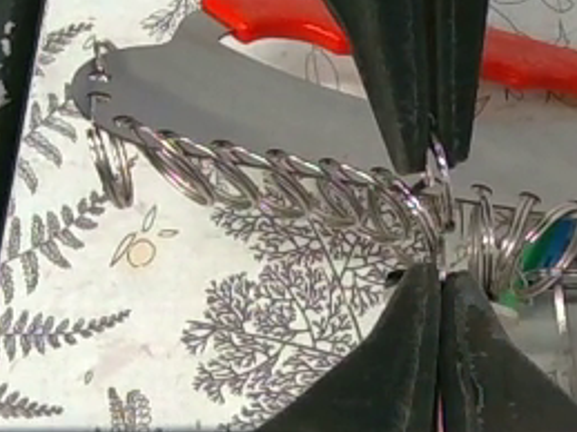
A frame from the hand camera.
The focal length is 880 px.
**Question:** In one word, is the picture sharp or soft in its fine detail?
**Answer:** Soft

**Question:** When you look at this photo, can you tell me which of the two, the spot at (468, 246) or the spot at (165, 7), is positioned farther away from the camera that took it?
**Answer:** The spot at (165, 7)

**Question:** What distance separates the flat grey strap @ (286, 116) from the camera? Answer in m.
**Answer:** Around 0.177 meters

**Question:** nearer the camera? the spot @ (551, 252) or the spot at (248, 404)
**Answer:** The spot @ (551, 252)

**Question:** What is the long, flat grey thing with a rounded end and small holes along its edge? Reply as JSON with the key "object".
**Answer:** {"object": "flat grey strip"}

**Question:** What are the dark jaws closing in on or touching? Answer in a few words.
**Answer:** Thin silvery metal loops

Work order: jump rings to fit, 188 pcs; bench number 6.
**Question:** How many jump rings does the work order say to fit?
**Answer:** The work order says to fit 188 pcs.

